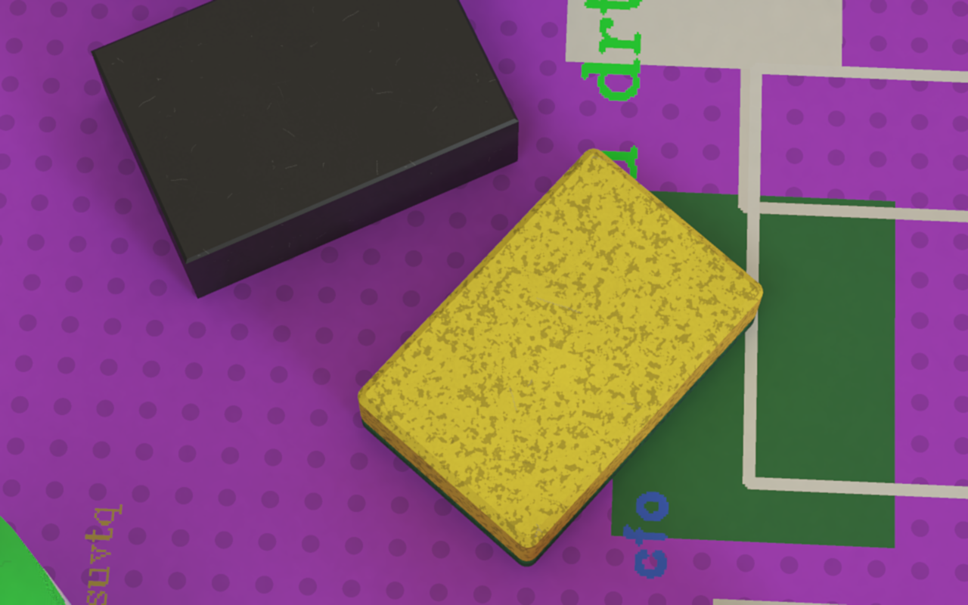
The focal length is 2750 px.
Prompt: closer one? the spot at pixel (16, 538) / the spot at pixel (387, 96)
Response: The spot at pixel (16, 538)

Prompt: What's the camera's distance to the spot at pixel (499, 358)? Roughly is fine.
Response: 0.66 meters

Prompt: What is the distance between the camera and the sponge seen at (559, 356)? Roughly is fine.
Response: 0.66 meters

